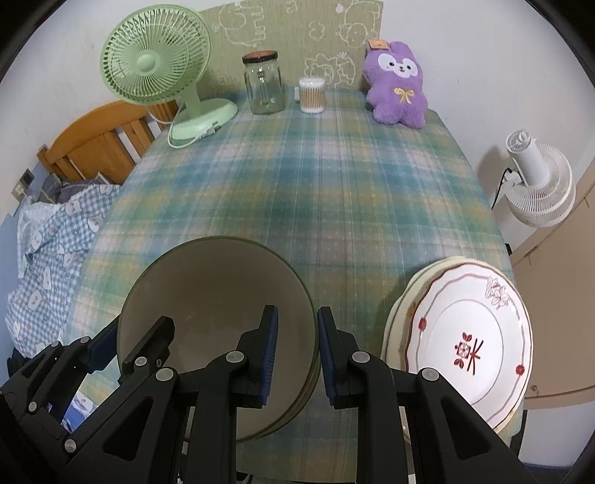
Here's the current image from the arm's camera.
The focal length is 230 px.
pixel of the plates:
<465, 335>
